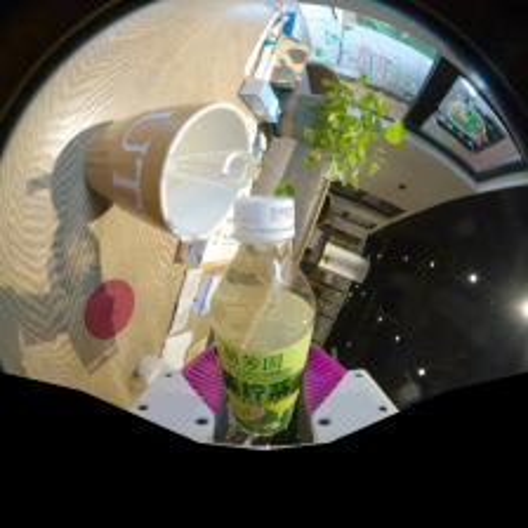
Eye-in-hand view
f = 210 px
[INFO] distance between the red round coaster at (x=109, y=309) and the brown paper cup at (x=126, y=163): 8.1 inches
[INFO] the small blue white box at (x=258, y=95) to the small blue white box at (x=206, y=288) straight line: 15.4 inches
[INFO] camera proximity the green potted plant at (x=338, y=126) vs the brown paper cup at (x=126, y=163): the brown paper cup
